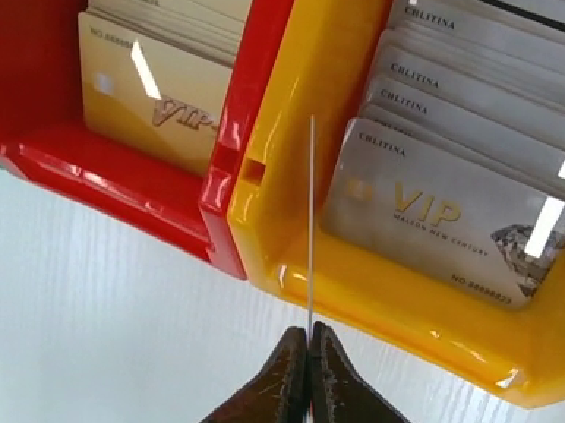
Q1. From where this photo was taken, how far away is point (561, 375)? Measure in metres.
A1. About 0.16 metres.

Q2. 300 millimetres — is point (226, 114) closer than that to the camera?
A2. yes

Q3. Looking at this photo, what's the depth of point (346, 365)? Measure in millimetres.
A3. I'd say 113 millimetres.

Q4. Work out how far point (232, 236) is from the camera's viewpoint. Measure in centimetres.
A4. Somewhere near 19 centimetres.

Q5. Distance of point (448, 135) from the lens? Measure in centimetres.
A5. It's roughly 20 centimetres from the lens.

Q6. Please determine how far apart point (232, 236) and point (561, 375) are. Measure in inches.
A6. Best guess: 4 inches.

